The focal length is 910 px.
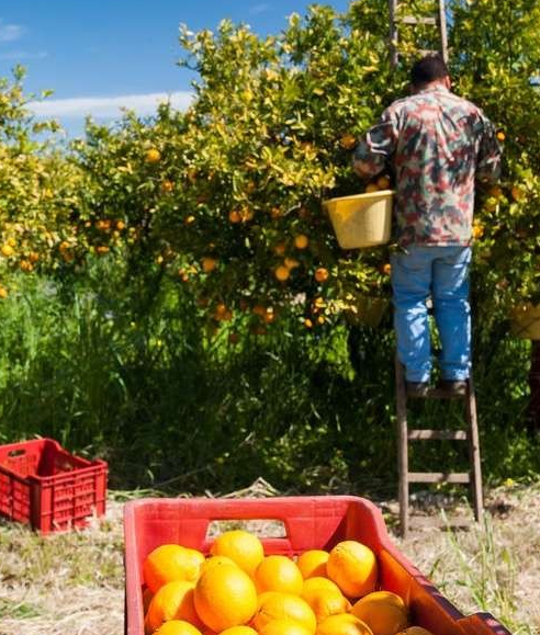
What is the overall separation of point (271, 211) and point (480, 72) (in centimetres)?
136

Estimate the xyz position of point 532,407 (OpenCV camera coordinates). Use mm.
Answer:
(1524, 522, 5317)

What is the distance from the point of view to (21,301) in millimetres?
6465

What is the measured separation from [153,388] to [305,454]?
0.98 metres

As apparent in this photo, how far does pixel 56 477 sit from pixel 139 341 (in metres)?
1.57

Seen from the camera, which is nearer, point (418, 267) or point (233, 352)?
point (418, 267)

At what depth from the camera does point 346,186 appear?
178 inches

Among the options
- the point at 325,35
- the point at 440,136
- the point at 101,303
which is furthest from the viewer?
the point at 101,303

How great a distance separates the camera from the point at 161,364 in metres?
5.46

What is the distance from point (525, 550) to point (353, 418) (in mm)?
1595

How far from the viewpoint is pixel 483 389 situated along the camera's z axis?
523 centimetres

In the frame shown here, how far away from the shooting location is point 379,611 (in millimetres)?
1569

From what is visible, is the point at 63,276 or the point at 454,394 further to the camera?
the point at 63,276

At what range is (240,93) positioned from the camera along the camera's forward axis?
201 inches

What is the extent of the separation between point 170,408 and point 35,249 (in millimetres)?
2107

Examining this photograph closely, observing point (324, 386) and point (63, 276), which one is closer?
point (324, 386)

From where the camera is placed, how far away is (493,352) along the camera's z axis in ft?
17.3

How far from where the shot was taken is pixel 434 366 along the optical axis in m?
5.12

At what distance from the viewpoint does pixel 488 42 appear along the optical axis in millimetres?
4660

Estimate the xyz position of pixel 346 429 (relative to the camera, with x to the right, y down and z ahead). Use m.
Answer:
(0.44, 0.64, 5.27)

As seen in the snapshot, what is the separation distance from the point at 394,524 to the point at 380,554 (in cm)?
265

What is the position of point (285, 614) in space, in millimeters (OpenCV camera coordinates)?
(26, 495, 1525)

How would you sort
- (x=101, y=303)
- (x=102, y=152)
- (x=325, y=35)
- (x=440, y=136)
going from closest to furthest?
(x=440, y=136)
(x=325, y=35)
(x=101, y=303)
(x=102, y=152)
